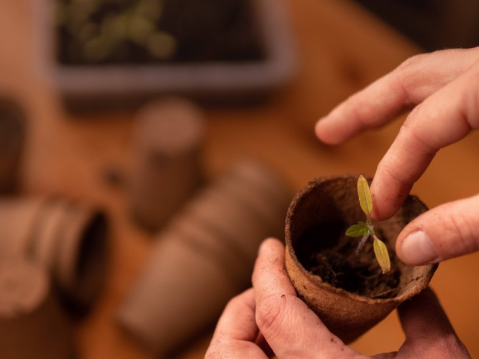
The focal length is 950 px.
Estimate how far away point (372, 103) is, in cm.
41.2
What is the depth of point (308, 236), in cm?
39.8
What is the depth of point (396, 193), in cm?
36.8
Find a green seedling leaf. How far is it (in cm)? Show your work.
Position in the image: (364, 195)
Edges: (360, 175), (368, 218)
Apparent span = √((368 − 360)² + (218 − 175)²) = 44 px
Actual span ≈ 1.7 cm
Distance = focal length × actual span ÷ apparent span = 950 × 1.7 ÷ 44 = 36.7 cm
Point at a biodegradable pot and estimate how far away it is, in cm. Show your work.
Position in the image: (323, 245)
Edges: (308, 183), (379, 320)
Apparent span = √((379 − 308)² + (320 − 183)²) = 154 px
Actual span ≈ 6.3 cm
Distance = focal length × actual span ÷ apparent span = 950 × 6.3 ÷ 154 = 38.9 cm
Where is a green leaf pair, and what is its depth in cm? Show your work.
Position in the image: (369, 227)
Edges: (359, 176), (383, 272)
Apparent span = √((383 − 359)² + (272 − 176)²) = 99 px
Actual span ≈ 3.8 cm
Distance = focal length × actual span ÷ apparent span = 950 × 3.8 ÷ 99 = 36.5 cm
